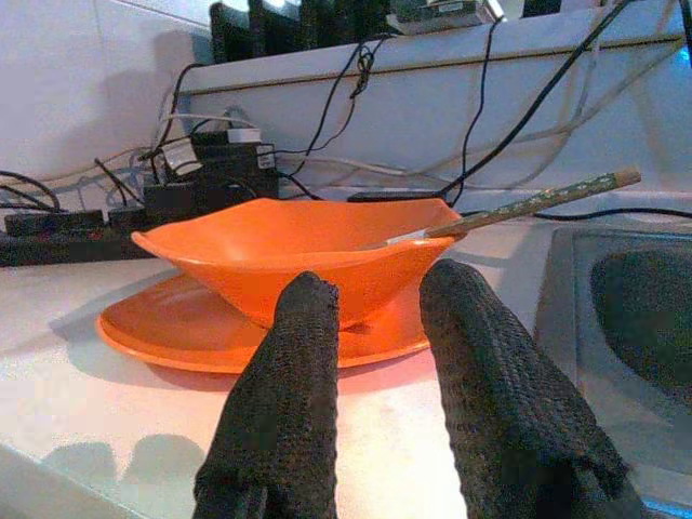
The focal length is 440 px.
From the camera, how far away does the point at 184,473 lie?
157mm

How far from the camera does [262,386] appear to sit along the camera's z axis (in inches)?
2.57

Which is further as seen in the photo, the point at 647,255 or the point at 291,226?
the point at 647,255

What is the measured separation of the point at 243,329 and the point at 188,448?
9.1 cm

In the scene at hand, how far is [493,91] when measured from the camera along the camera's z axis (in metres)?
0.518

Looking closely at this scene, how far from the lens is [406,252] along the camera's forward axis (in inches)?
7.58

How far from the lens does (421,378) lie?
0.683ft

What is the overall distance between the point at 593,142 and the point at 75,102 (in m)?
0.681

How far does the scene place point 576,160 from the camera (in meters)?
0.506

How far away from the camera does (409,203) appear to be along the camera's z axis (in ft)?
1.071

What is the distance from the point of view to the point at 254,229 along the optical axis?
1.089 feet

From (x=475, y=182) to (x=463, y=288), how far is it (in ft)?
1.686

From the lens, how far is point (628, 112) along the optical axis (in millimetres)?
467

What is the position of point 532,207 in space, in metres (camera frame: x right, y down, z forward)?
(0.084, -0.025, 0.198)

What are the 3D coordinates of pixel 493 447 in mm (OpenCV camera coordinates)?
(20, 26, 61)

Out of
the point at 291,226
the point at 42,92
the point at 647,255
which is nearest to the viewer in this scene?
the point at 291,226

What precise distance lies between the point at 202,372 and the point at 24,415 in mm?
78

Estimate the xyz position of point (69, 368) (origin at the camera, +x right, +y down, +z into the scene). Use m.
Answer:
(-0.151, 0.057, 0.232)

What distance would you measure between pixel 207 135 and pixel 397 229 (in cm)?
43.0

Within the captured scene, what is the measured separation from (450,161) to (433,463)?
1.529ft

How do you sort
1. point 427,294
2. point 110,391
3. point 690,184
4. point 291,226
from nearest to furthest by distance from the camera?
point 427,294 < point 110,391 < point 291,226 < point 690,184

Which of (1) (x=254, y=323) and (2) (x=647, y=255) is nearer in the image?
(1) (x=254, y=323)

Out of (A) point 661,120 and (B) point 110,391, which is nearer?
(B) point 110,391
